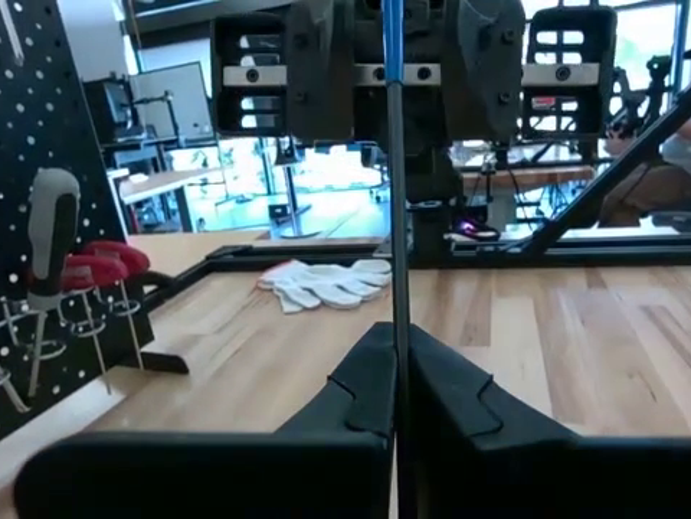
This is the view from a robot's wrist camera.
Input: How far does the spot at 377,129 lie from the point of view of this shot? In meters, please.
Output: 0.218m
Input: Now determine: the spot at 239,180 or the spot at 241,25, which is farther from the camera?
Output: The spot at 239,180
Input: Find the distance between the spot at 534,401 and the camera. In meters, please.
Output: 0.360m
Input: Give me the depth of the spot at 605,75. In meters, please.
Output: 0.202m
Input: Straight-line distance, the spot at 534,401 to the spot at 202,408? In meters, please.
Output: 0.278m
Input: what is distance between the spot at 239,180 and the spot at 254,395
In meters, please.
Output: 4.362m
Input: Please tell me the depth of the spot at 202,408 as seen from the camera. In meters, please.
Output: 0.407m
Input: What depth would a depth sensor at the camera report for the spot at 254,395? In meters, please.
Output: 0.417m
